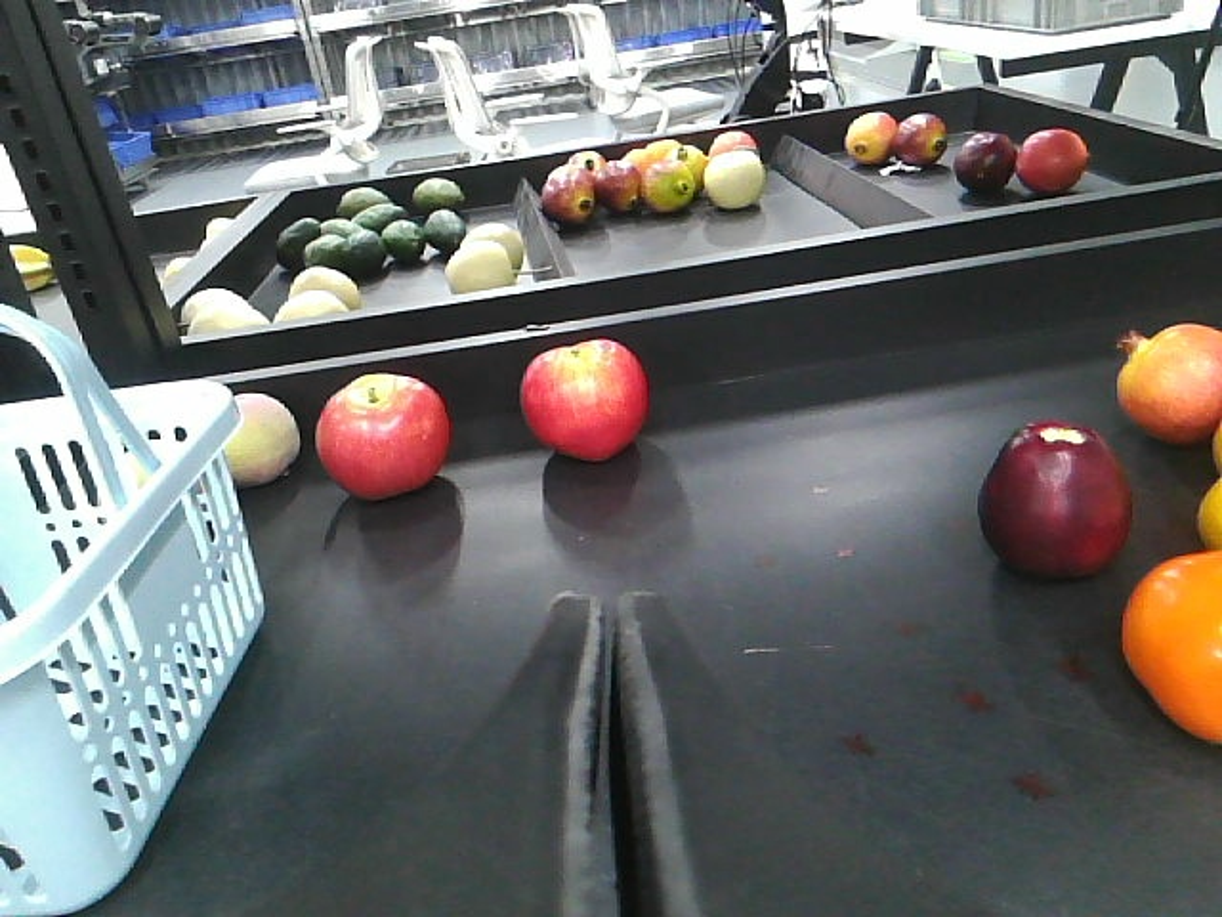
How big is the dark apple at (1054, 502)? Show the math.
Actual size ≈ 8.6 cm
Opposite edges: (1054, 421), (1054, 577)
Size in pixels = 577 − 421 = 156 px
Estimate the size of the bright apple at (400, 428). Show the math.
Actual size ≈ 9.8 cm
Opposite edges: (320, 455), (447, 413)
Size in pixels = √((447 − 320)² + (455 − 413)²) = 134 px
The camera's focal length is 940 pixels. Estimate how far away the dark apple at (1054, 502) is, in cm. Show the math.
Depth = focal length × actual size / size in pixels = 940 × 8.6 / 156 = 51.8 cm
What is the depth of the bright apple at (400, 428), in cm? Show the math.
Depth = focal length × actual size / size in pixels = 940 × 9.8 / 134 = 68.7 cm
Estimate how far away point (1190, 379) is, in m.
0.609
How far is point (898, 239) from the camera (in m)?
0.927
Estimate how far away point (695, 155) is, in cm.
143.7
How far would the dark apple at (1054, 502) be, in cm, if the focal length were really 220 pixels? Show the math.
Depth = focal length × actual size / size in pixels = 220 × 8.6 / 156 = 12.1 cm
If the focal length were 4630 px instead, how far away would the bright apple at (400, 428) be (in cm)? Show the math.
Depth = focal length × actual size / size in pixels = 4630 × 9.8 / 134 = 338.6 cm
